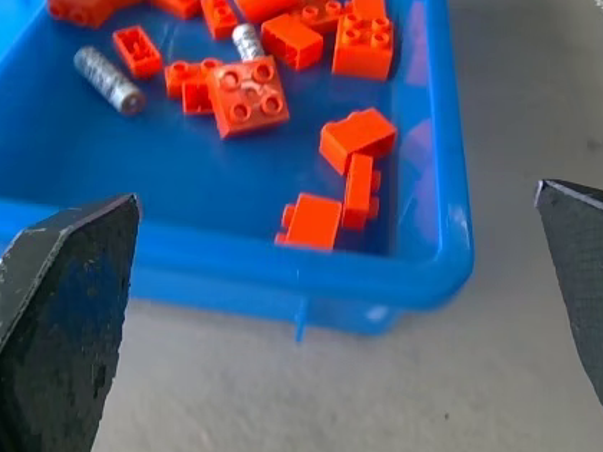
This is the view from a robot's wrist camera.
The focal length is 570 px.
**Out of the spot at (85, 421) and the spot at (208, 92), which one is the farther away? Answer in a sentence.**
In this photo, of the spot at (85, 421) and the spot at (208, 92), the more distant one is the spot at (208, 92).

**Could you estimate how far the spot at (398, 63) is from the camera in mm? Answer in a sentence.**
Relative to the camera, the spot at (398, 63) sits at a depth of 284 millimetres.

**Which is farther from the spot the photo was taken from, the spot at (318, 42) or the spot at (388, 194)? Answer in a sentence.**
Checking the spot at (318, 42) against the spot at (388, 194), the farther from the camera turns out to be the spot at (318, 42).

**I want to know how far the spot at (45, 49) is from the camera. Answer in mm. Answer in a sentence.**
The camera is separated from the spot at (45, 49) by 282 millimetres.

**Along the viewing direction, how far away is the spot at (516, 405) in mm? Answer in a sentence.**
Seen from the camera, the spot at (516, 405) lies at a depth of 200 millimetres.

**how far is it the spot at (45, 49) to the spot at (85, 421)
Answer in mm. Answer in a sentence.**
Going straight from the spot at (45, 49) to the spot at (85, 421) covers 258 millimetres.

